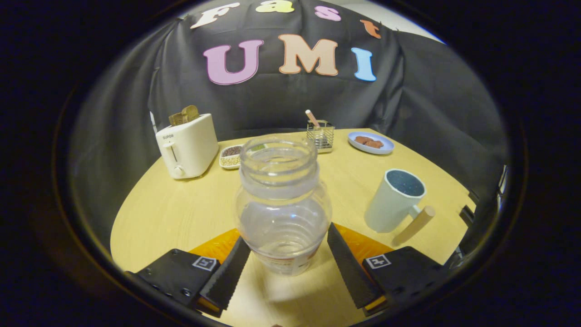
- Quick one: depth of the spot at pixel (341,146)?
- Approx. 54 cm
- What distance separates the spot at pixel (378,167) from the camera?
- Approx. 40 cm
- how far is the spot at pixel (385,255) from the spot at pixel (341,146) in real life
- Approx. 52 cm
- Which is nearer to the camera, would you say: the spot at pixel (385,255) or the spot at pixel (209,91)?
- The spot at pixel (385,255)
- How far does the spot at pixel (378,266) lie from the point of view of this shot?
- Approx. 6 cm
